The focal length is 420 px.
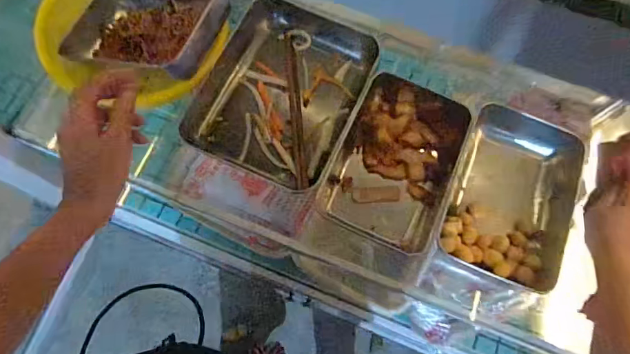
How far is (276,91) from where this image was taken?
601 millimetres

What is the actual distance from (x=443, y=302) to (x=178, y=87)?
0.57 metres

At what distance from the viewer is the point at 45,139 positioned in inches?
24.28

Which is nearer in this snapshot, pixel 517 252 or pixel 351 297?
pixel 517 252

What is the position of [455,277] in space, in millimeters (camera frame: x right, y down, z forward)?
(249, 177, 750)

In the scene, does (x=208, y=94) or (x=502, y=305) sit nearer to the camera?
(x=208, y=94)

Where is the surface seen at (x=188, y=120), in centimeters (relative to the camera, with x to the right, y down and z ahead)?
(-17.0, -7.6, 57.2)

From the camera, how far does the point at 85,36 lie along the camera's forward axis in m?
0.57

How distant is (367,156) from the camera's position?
22.55 inches

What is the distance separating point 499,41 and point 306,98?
1.667 ft

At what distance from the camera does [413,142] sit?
569 mm

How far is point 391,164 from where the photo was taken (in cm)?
56.9

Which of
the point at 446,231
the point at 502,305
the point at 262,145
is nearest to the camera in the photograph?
the point at 446,231

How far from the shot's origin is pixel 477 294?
2.450 feet

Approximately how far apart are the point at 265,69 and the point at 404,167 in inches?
9.45

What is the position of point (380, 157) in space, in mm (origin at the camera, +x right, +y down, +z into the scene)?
(88, -26, 571)

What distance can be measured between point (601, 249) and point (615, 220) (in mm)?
46

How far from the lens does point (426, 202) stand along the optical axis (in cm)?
55.4

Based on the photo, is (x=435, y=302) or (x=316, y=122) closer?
(x=316, y=122)

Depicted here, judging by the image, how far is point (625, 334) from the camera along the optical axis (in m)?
0.42

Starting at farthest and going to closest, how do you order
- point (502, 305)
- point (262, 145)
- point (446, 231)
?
point (502, 305)
point (262, 145)
point (446, 231)

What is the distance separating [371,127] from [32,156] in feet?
1.57

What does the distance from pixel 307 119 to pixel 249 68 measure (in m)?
0.11
